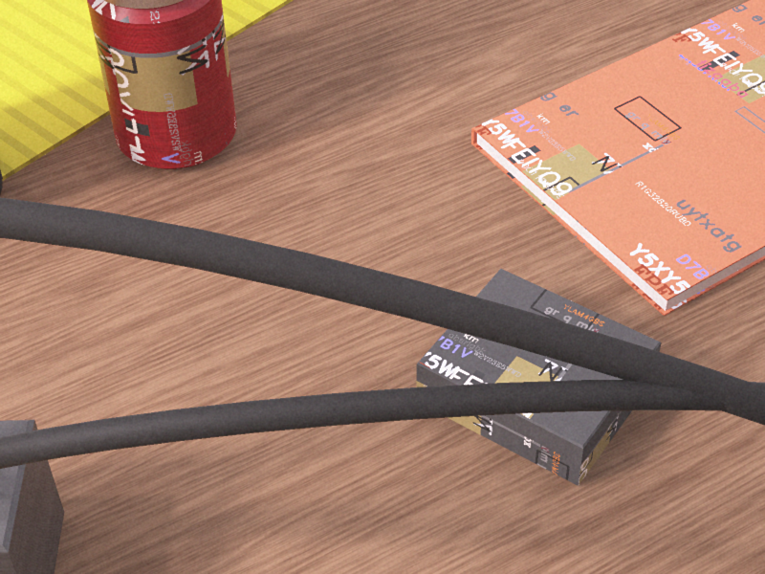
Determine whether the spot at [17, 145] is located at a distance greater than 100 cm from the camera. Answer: nope
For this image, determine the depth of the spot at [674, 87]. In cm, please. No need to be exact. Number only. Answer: 77
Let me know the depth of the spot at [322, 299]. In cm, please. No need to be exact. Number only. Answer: 68
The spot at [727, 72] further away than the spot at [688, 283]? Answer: yep
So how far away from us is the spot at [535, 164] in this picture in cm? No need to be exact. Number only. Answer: 73
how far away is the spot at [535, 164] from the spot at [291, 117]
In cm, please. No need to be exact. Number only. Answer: 14
